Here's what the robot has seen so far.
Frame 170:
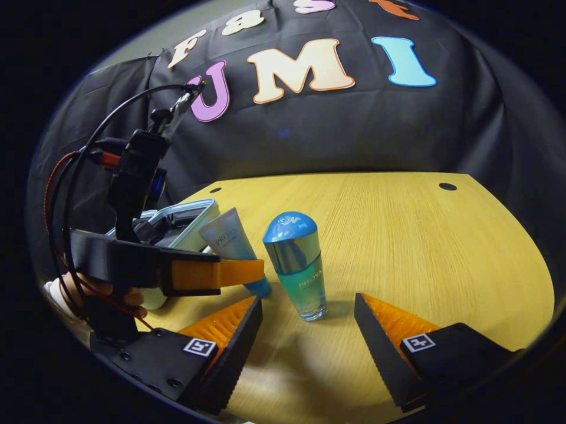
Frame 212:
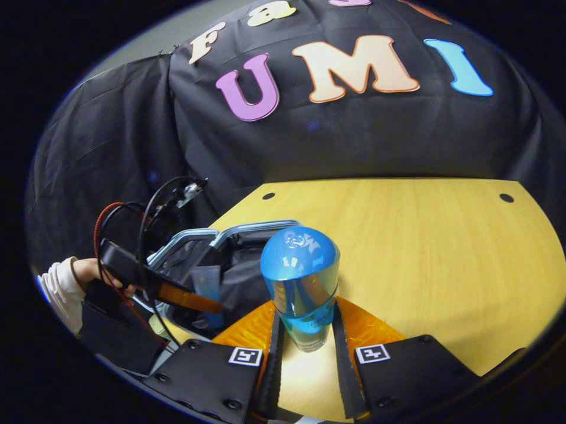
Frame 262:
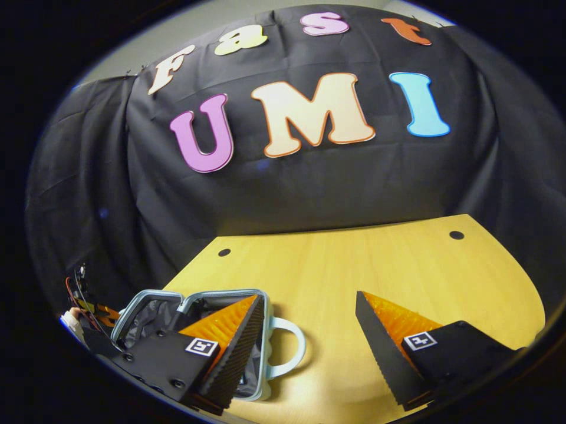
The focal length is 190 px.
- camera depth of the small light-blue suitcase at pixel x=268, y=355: 23.7 centimetres
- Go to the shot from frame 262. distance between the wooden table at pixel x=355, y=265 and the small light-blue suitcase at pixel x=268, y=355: 35.8 centimetres
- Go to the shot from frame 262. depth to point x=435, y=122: 41.7 centimetres
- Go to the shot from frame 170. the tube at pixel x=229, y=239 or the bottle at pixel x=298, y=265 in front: The bottle
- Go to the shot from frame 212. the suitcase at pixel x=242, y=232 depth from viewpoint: 47.8 centimetres
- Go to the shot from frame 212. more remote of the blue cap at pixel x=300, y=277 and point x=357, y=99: Point x=357, y=99
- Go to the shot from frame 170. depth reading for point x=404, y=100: 41.3 centimetres
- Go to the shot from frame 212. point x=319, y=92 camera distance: 51.3 centimetres
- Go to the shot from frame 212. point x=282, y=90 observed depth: 56.0 centimetres
